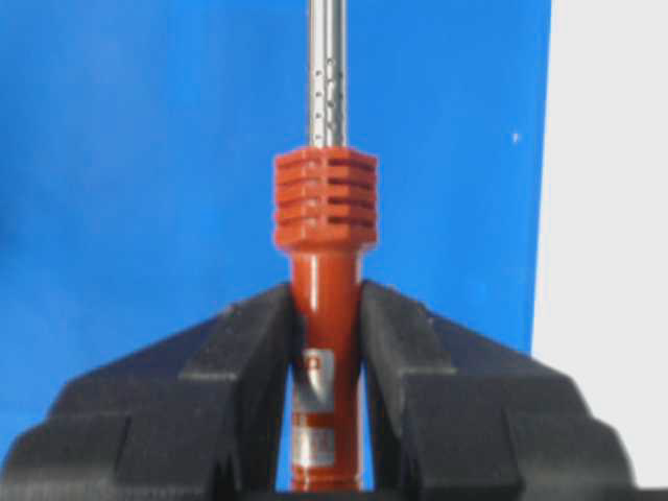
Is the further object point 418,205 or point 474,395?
point 418,205

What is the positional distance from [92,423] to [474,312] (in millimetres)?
273

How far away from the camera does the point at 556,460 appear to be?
68mm

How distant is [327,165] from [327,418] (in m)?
0.054

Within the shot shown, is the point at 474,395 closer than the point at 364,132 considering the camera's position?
Yes

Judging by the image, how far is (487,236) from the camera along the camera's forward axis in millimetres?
326

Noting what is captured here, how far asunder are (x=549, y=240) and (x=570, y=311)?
0.120 feet

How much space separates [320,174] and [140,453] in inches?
3.44

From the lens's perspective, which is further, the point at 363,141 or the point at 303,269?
the point at 363,141

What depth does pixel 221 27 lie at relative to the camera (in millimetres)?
315

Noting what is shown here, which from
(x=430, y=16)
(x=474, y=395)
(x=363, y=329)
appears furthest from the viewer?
(x=430, y=16)

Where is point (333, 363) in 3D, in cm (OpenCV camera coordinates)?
(0.1, 2.2, 14.7)

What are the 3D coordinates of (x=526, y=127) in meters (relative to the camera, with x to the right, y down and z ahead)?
(0.094, -0.063, 0.324)

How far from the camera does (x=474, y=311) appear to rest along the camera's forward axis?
327 mm

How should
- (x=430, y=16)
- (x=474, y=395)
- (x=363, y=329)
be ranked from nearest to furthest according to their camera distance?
(x=474, y=395)
(x=363, y=329)
(x=430, y=16)

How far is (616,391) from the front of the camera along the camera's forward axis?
333 millimetres

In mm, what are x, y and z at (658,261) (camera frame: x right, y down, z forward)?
(161, 0, 332)

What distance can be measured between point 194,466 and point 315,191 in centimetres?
8.6

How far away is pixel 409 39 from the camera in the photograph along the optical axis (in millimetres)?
323

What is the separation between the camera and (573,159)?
332 mm

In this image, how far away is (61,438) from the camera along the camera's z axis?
0.069 meters

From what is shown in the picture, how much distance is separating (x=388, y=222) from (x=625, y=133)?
0.408 feet

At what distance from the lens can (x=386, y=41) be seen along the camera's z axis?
0.324m
